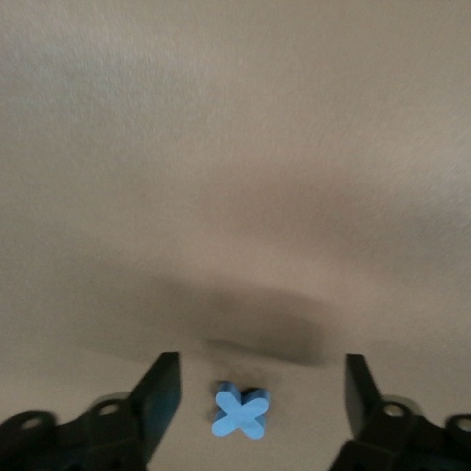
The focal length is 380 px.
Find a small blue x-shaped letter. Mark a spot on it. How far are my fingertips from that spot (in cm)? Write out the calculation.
Where the fingertips would meet: pixel (261, 383), depth ≈ 16.4 cm
Small blue x-shaped letter: pixel (239, 412), depth ≈ 17.2 cm
Forward = object depth - fingertip depth = 17.2 - 16.4 = 0.8 cm
Right of the fingertips ≈ -1.0 cm
Down from the fingertips ≈ 1.6 cm
Total distance = √(forward² + right² + down²) = √(0.8² + (-1.0)² + 1.6²) = 2.0 cm
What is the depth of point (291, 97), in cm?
14.9
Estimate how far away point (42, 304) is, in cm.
16.9
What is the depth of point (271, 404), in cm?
18.0
